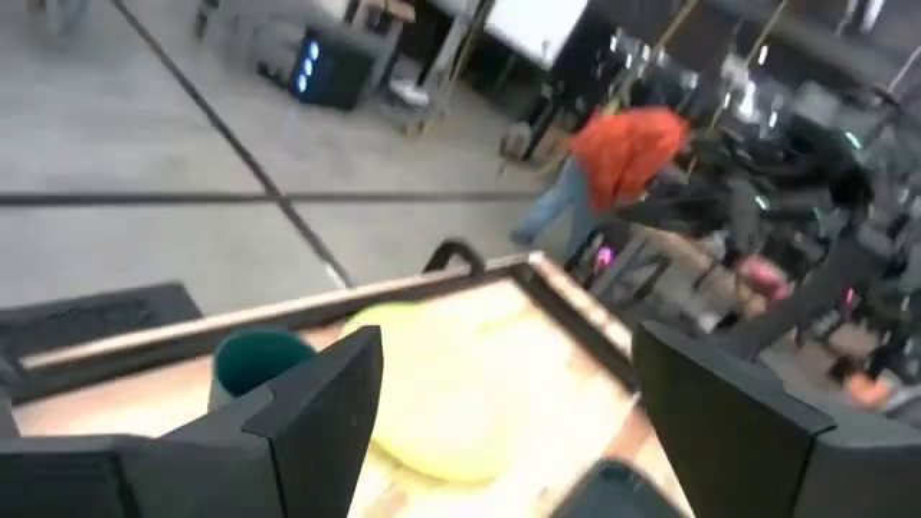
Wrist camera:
Input: Where do I need to move, side to side and up and down, to be pointing at the cup near (x=256, y=353)? No need to be exact.
Output: Left 17 cm; down 14 cm.
Input: From the fingertips, how far forward (along the gripper axis) is the cup near (x=256, y=353)? No need to be exact.
Output: Approximately 22 cm.
